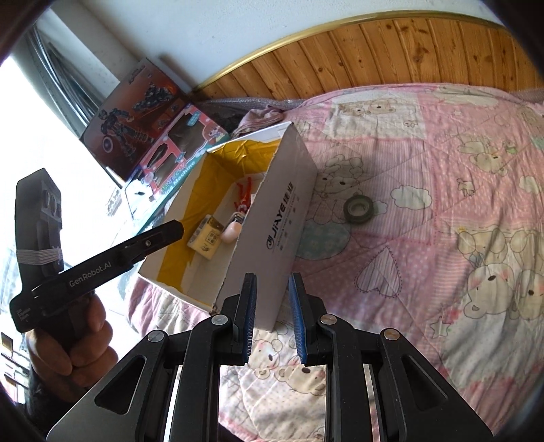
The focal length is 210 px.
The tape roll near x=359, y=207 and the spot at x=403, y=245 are 0.096m apart.
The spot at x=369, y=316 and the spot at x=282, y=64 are 0.673m apart.
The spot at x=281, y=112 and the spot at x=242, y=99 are 0.164m apart.
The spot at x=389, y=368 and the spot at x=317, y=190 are 0.346m apart.
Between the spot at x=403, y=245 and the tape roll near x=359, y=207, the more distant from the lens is the tape roll near x=359, y=207.
